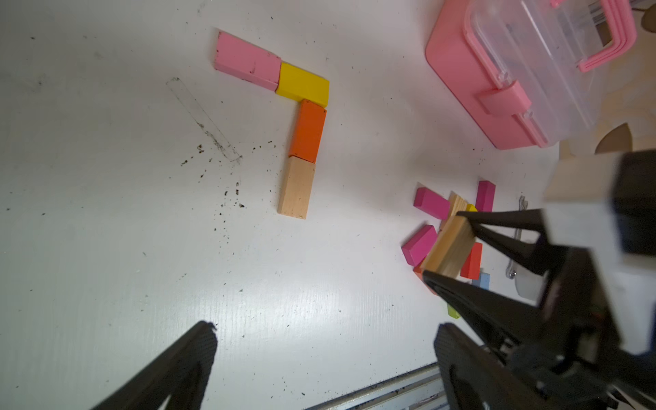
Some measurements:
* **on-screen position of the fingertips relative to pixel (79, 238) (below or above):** below
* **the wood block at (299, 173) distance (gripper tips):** 17.3 cm
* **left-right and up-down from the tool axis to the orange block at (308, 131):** left 1.9 cm, then up 4.1 cm
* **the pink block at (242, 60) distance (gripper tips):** 23.2 cm
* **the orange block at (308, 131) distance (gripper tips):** 19.9 cm
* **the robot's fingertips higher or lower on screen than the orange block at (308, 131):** lower
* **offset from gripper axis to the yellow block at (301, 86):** left 2.7 cm, then up 8.2 cm
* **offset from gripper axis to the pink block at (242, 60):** left 8.0 cm, then up 10.4 cm
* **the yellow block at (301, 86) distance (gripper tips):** 22.9 cm
